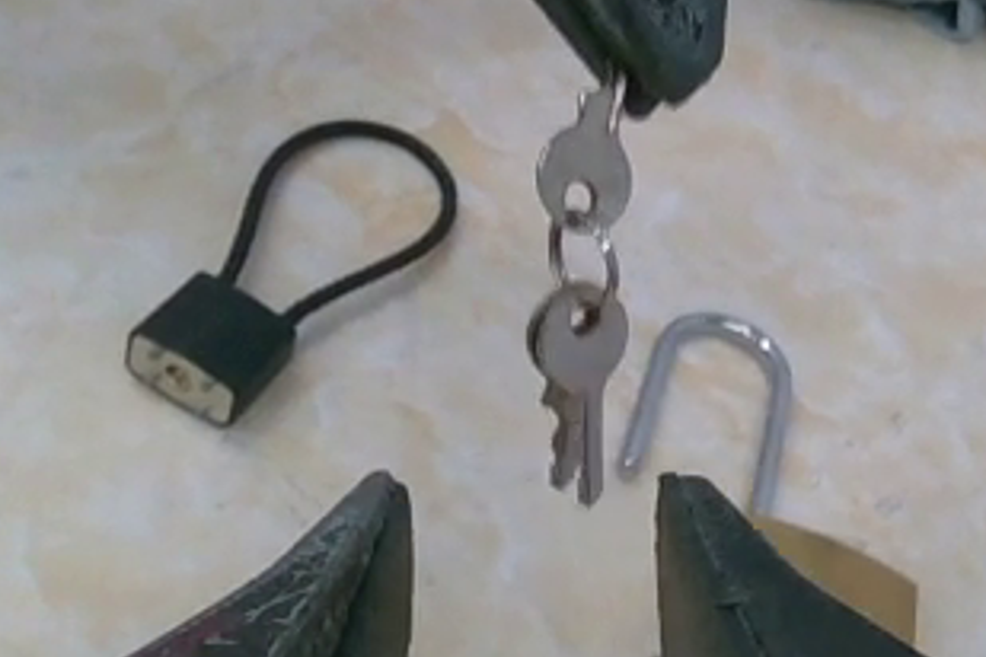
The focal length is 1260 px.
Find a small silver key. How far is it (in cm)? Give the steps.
Location: (585, 167)
Endpoints: (540, 159), (627, 159)
Span in pixels = 627 - 540 = 87 px
True span: about 1.2 cm
Distance = focal length * true span / span in pixels = 1260 * 1.2 / 87 = 17.4 cm
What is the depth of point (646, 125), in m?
0.479
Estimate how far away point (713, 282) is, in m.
0.432
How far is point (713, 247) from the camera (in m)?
0.443
